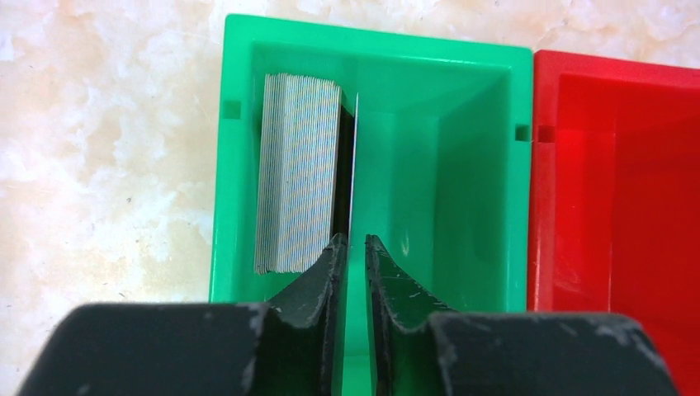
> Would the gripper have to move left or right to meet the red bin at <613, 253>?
Right
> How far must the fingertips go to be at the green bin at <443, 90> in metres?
0.083 metres
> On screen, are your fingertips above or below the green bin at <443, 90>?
Below
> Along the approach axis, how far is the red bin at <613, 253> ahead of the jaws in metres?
0.038 metres
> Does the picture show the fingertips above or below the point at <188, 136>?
Below
